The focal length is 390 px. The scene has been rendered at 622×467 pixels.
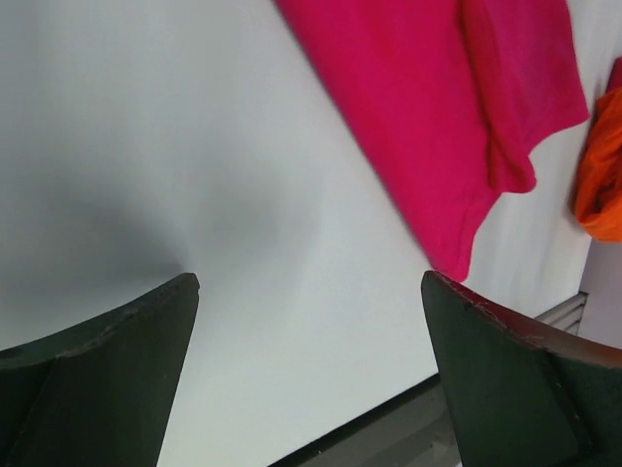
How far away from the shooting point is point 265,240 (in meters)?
0.178

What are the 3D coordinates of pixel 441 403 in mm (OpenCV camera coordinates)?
(116, 152, 343)

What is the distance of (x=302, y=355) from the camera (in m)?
0.213

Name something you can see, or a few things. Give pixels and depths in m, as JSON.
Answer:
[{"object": "orange t-shirt", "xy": [608, 182], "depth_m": 0.459}]

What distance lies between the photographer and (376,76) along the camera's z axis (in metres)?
0.192

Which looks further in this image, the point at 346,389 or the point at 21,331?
the point at 346,389

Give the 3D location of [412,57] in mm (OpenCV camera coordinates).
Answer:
(54, -94, 207)

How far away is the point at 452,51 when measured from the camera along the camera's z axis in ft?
0.757

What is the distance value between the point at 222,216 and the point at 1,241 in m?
0.073

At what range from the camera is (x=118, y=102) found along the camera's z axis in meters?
0.127

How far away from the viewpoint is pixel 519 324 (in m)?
0.093

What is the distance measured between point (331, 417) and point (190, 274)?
6.00 inches

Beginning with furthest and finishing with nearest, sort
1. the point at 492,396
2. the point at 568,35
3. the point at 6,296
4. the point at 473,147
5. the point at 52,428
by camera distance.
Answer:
the point at 568,35, the point at 473,147, the point at 6,296, the point at 492,396, the point at 52,428

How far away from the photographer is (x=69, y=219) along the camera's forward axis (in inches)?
4.90

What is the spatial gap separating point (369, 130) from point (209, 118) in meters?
0.085

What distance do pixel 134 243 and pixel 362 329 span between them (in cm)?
15.2

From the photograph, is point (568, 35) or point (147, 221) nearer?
point (147, 221)

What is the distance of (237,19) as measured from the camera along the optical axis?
14.7cm
